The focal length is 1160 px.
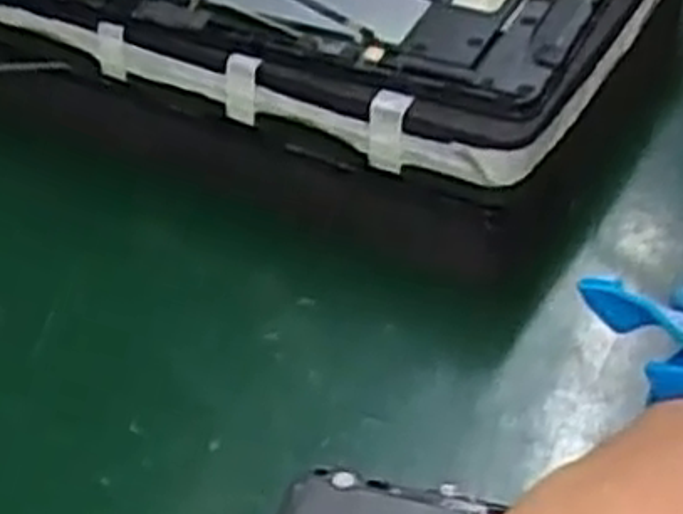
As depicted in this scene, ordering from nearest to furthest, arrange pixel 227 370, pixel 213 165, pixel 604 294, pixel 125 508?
pixel 604 294 → pixel 125 508 → pixel 227 370 → pixel 213 165

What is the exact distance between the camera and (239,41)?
34.5 cm

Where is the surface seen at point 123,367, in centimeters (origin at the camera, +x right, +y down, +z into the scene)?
(-6.2, 3.1, 32.6)

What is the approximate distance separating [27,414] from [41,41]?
13.2 centimetres

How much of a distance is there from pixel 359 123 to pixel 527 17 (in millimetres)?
60

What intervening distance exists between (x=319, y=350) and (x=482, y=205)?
0.06 metres

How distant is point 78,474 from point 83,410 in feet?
0.07

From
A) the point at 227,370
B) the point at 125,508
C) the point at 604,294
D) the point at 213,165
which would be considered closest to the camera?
the point at 604,294

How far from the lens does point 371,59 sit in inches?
13.15

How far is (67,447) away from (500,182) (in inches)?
5.42

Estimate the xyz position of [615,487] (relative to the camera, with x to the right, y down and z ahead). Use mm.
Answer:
(48, 41, 205)

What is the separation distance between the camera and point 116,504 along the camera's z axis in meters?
0.29

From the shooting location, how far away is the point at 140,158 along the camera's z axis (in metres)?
0.39

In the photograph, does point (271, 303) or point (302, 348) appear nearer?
point (302, 348)

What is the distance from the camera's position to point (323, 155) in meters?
0.34

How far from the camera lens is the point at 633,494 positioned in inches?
8.05

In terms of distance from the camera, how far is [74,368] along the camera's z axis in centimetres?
33.0

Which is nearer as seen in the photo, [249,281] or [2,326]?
[2,326]

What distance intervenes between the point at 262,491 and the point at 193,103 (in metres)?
0.13

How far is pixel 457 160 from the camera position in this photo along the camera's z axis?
1.047 feet

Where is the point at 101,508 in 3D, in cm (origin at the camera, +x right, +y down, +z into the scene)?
(-6.2, 6.5, 29.2)

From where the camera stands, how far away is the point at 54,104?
1.311 ft

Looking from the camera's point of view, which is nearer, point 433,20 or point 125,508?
point 125,508
